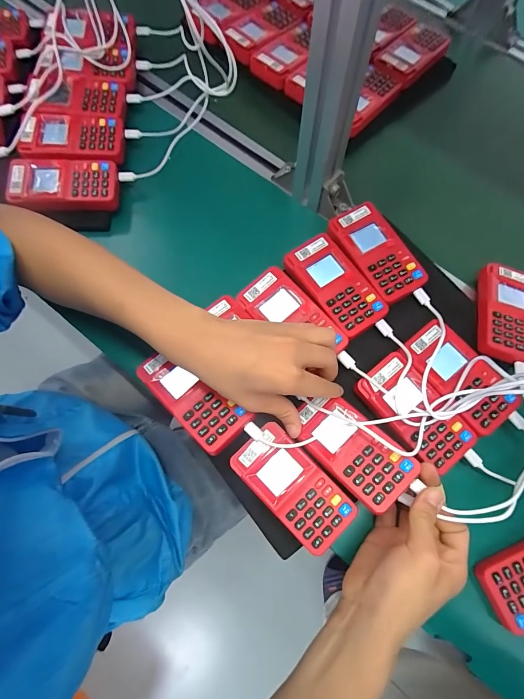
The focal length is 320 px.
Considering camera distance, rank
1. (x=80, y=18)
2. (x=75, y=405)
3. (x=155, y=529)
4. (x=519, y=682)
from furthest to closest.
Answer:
(x=80, y=18) → (x=75, y=405) → (x=155, y=529) → (x=519, y=682)

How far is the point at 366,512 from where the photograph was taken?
0.297 m

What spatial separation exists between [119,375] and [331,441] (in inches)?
14.94

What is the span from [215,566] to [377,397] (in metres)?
0.983

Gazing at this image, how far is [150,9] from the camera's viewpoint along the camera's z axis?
2.127 feet

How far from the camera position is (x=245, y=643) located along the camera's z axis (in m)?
0.785

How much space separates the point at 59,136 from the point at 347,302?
0.393m

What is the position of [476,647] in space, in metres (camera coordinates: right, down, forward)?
(0.200, 0.278, 0.249)

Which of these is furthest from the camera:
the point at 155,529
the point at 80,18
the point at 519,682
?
the point at 80,18

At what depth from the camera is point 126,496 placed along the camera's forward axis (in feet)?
1.365

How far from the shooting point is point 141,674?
80.2 cm

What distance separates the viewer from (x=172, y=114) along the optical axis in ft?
1.628

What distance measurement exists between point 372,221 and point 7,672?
48.2 centimetres

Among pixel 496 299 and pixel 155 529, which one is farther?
pixel 155 529

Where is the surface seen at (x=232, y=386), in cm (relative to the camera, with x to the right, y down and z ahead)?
(-2.3, 3.5, 26.0)

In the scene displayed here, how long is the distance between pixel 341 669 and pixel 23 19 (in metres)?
0.821

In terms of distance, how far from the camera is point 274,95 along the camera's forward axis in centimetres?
49.9

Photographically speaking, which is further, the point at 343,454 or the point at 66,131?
the point at 66,131

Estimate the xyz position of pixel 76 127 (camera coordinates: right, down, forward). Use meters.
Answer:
(-0.222, -0.258, 0.439)

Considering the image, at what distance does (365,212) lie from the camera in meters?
0.392

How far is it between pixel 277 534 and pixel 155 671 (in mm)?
978

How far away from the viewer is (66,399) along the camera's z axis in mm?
443

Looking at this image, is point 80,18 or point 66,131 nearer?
point 66,131
